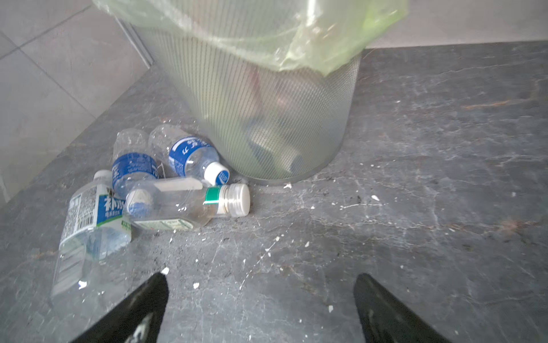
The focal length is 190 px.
| hand lateral shift for the white cap at pixel <215, 173> | left: 6.0 cm |
| measured fingertip distance to the blue-labelled bottle at pixel <134, 166> | 28.7 cm |
| the white cap at pixel <215, 173> depth from viewpoint | 26.6 cm |
